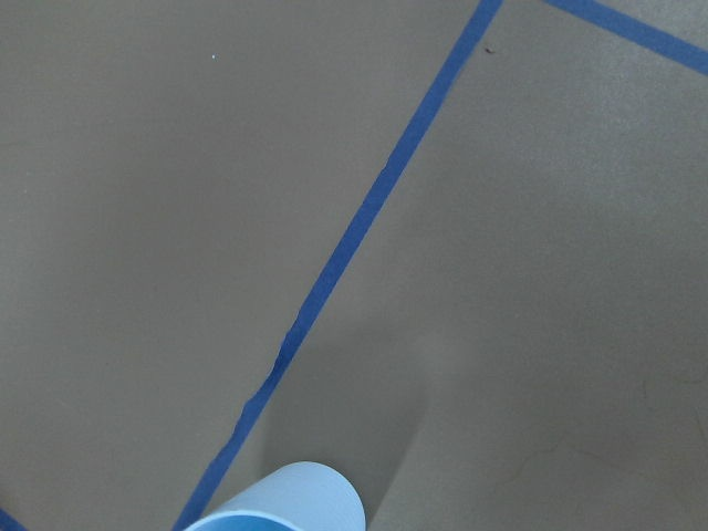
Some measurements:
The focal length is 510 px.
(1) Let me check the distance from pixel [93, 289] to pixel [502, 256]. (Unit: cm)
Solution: 22.6cm
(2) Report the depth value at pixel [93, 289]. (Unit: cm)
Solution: 29.1cm
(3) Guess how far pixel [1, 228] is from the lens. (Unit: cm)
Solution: 30.3cm
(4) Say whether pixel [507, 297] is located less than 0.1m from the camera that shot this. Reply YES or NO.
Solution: NO
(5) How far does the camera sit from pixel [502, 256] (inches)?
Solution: 9.8in
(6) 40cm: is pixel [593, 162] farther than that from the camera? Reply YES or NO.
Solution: NO
